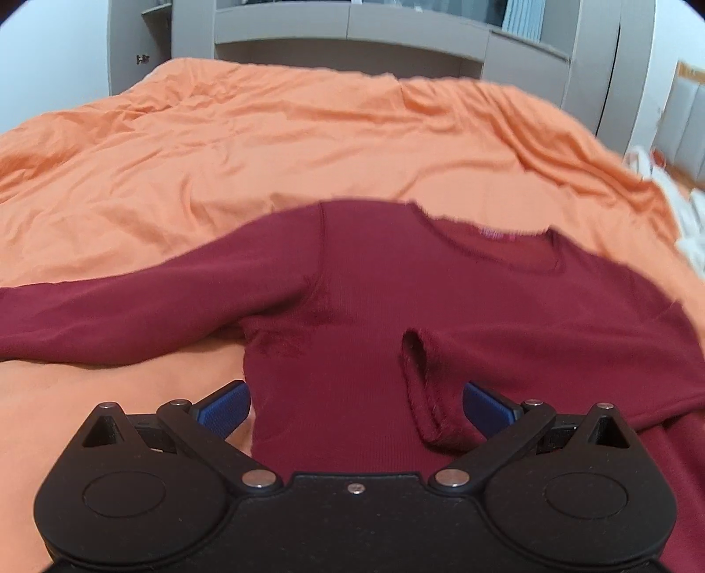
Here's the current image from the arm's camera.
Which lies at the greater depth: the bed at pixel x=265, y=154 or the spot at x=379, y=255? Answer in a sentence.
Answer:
Comparing the spot at x=379, y=255 and the bed at pixel x=265, y=154, the more distant object is the bed at pixel x=265, y=154.
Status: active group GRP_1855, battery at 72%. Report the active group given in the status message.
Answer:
GRP_1855
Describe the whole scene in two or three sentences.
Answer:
A dark red long-sleeved top lies on an orange sheet, with one sleeve stretched out to the left and the other folded across the front. A black gripper with blue pads on its fingertips is in the foreground. Grey cabinets and pale walls are visible in the background.
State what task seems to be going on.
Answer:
A long-sleeved top seems to be being folded.
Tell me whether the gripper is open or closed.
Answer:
It is open.
